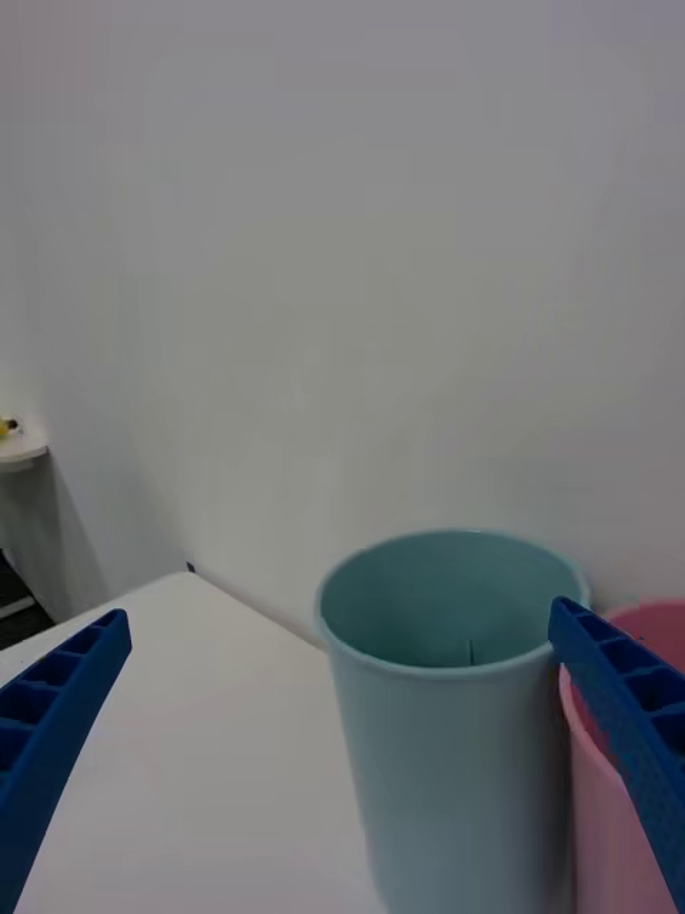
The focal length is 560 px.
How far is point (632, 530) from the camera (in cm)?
34.6
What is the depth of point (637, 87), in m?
0.278
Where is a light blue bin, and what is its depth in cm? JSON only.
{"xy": [445, 690], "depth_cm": 27.5}
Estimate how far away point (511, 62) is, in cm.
32.1
